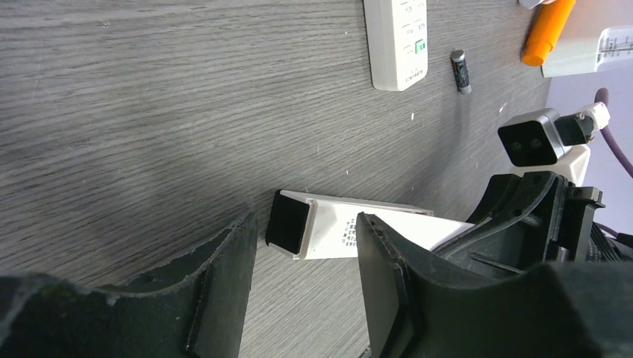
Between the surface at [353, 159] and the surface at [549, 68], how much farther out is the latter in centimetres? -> 30.6 cm
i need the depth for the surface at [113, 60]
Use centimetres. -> 9.9 cm
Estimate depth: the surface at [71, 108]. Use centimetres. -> 9.4 cm
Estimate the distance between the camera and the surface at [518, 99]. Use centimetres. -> 45.2 cm
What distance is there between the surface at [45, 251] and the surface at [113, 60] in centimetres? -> 6.2 cm
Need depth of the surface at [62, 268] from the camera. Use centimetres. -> 10.2 cm
